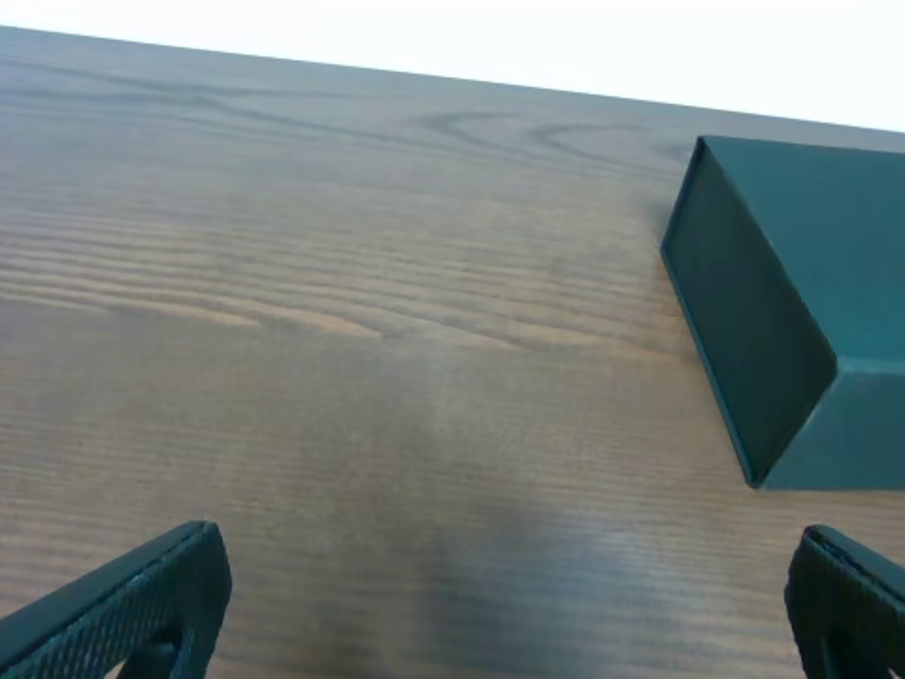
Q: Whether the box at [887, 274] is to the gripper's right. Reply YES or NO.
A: YES
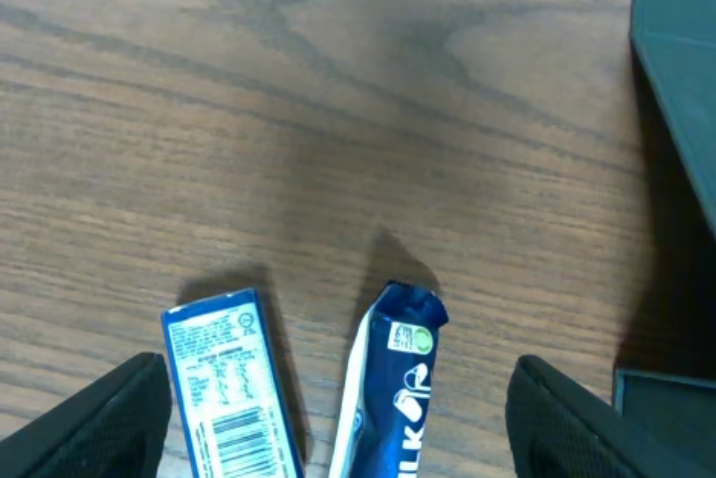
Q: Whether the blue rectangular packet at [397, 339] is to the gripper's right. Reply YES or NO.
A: YES
